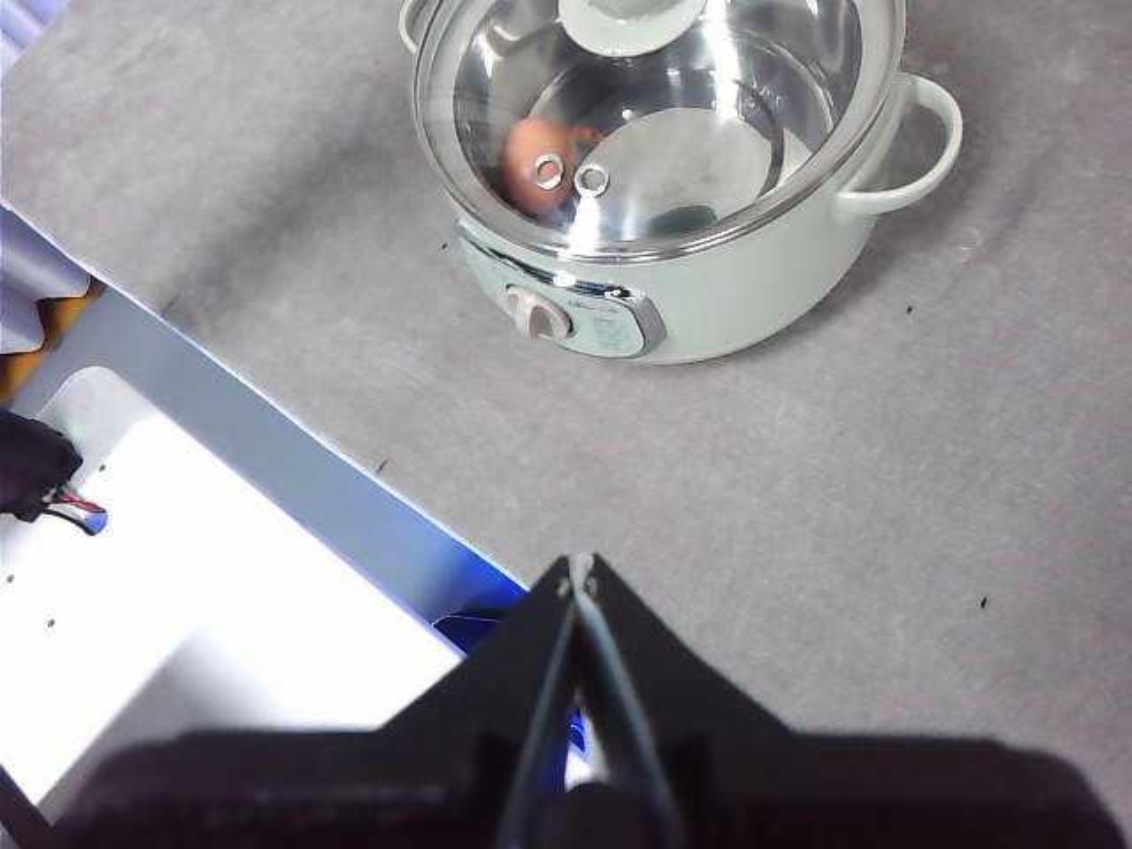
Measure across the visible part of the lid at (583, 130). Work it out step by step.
Real span ≈ 21.6 cm
Edge pixels: (420, 130), (867, 130)
Span in the image = 867 - 420 = 447 px
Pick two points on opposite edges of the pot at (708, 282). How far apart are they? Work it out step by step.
Real span ≈ 22.9 cm
Edge pixels: (443, 183), (941, 183)
Span in the image = 941 - 443 = 498 px
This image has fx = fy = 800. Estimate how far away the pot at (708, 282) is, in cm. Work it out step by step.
Depth = focal length * real span / span in the image = 800 * 22.9 / 498 = 36.8 cm
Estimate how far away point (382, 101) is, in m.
0.603
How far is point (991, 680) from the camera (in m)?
0.388
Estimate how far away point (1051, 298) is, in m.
0.441
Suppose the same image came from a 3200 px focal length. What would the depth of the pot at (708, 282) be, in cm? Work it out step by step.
Depth = focal length * real span / span in the image = 3200 * 22.9 / 498 = 147.1 cm
